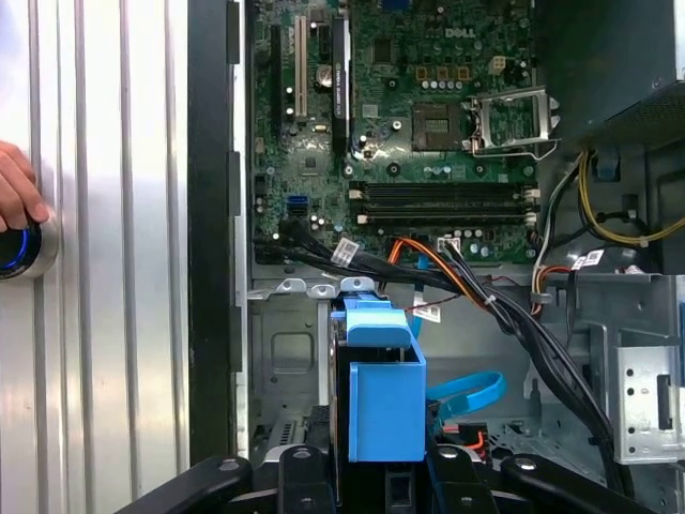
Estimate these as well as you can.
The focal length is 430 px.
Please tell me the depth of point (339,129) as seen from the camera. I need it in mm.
296 millimeters
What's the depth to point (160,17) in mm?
383 millimeters
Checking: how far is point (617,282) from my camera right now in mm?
267 millimeters
